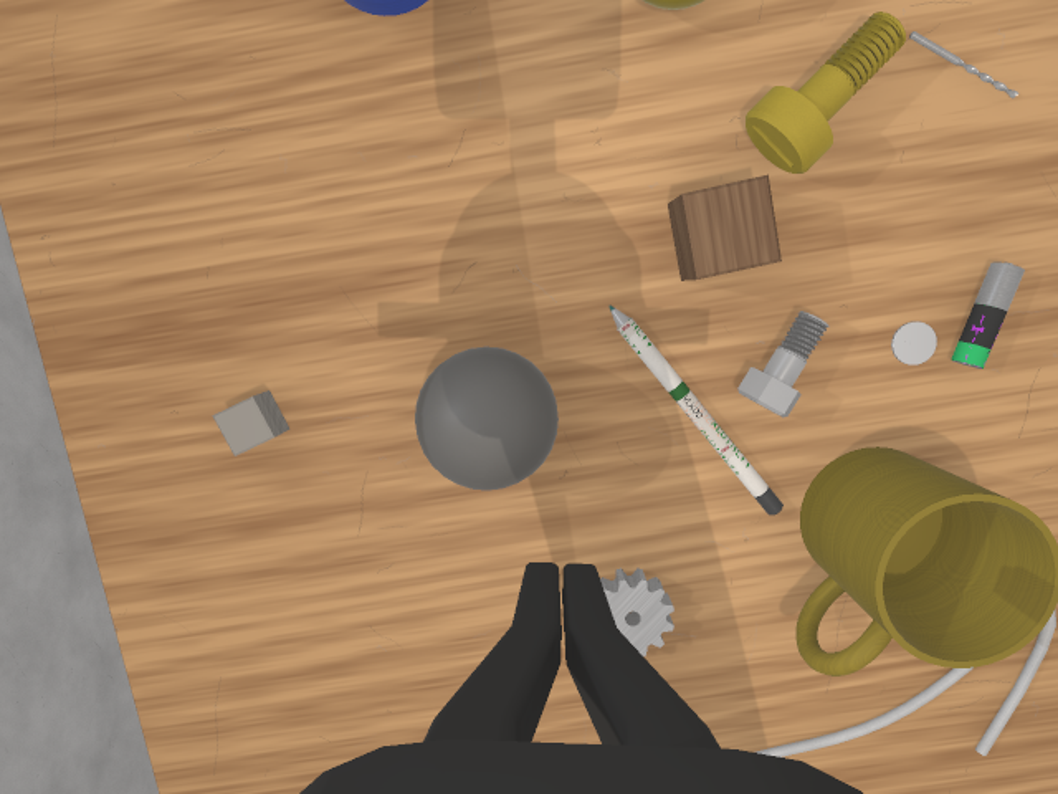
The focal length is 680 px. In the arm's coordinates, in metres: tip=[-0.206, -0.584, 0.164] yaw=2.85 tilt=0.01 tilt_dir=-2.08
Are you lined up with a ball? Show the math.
Ball: pixel (486, 419)
Where the gripper would land: (551, 442)
Gap right in the image: about -0.028 m
Gap up in the image: about 0.014 m
Image right, in the arm's axes = (cos(yaw), sin(yaw)) = (cos(2.85), sin(2.85)) = (-0.958, 0.287)
Image up, in the arm's axes = (-sin(yaw), cos(yaw)) = (-0.287, -0.958)
Move = gap right * image right + gap up * image up = -0.028 * (-0.958, 0.287) + 0.014 * (-0.287, -0.958) = (0.023, -0.021) m
Goal = tip + move = (-0.206, -0.584) + (0.023, -0.021) = (-0.183, -0.605) m
Distance to move = sqrt(0.023^2 + (-0.021)^2) = 0.031 m
Lined up (within 0.02 m)? 0.031 >= 0.02, so no
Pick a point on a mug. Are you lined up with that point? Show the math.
Mug: pixel (934, 574)
Where the gripper would land: (551, 442)
Gap right in the image: about 0.194 m
Gap up in the image: about -0.069 m
Image right, in the arm's axes = (cos(yaw), sin(yaw)) = (cos(2.85), sin(2.85)) = (-0.958, 0.287)
Image up, in the arm's axes = (-sin(yaw), cos(yaw)) = (-0.287, -0.958)
Move = gap right * image right + gap up * image up = 0.194 * (-0.958, 0.287) + (-0.069) * (-0.287, -0.958) = (-0.166, 0.122) m
Goal = tip + move = (-0.206, -0.584) + (-0.166, 0.122) = (-0.372, -0.462) m
Distance to move = sqrt((-0.166)^2 + 0.122^2) = 0.206 m
Lined up (within 0.02 m)? 0.206 >= 0.02, so no
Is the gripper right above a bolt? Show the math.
Bolt: pixel (784, 368)
Where the gripper would land: (551, 442)
Gap right in the image: about 0.110 m
Gap up in the image: about 0.034 m
Image right, in the arm's axes = (cos(yaw), sin(yaw)) = (cos(2.85), sin(2.85)) = (-0.958, 0.287)
Image up, in the arm's axes = (-sin(yaw), cos(yaw)) = (-0.287, -0.958)
Move = gap right * image right + gap up * image up = 0.110 * (-0.958, 0.287) + 0.034 * (-0.287, -0.958) = (-0.115, -0.001) m
Goal = tip + move = (-0.206, -0.584) + (-0.115, -0.001) = (-0.321, -0.585) m
Distance to move = sqrt((-0.115)^2 + (-0.001)^2) = 0.115 m
Lined up (within 0.02 m)? 0.115 >= 0.02, so no
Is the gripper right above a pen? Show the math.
Pen: pixel (696, 412)
Where the gripper would land: (551, 442)
Gap right in the image: about 0.072 m
Gap up in the image: about 0.009 m
Image right, in the arm's axes = (cos(yaw), sin(yaw)) = (cos(2.85), sin(2.85)) = (-0.958, 0.287)
Image up, in the arm's axes = (-sin(yaw), cos(yaw)) = (-0.287, -0.958)
Move = gap right * image right + gap up * image up = 0.072 * (-0.958, 0.287) + 0.009 * (-0.287, -0.958) = (-0.072, 0.012) m
Goal = tip + move = (-0.206, -0.584) + (-0.072, 0.012) = (-0.278, -0.572) m
Distance to move = sqrt((-0.072)^2 + 0.012^2) = 0.073 m
Lined up (within 0.02 m)? 0.073 >= 0.02, so no
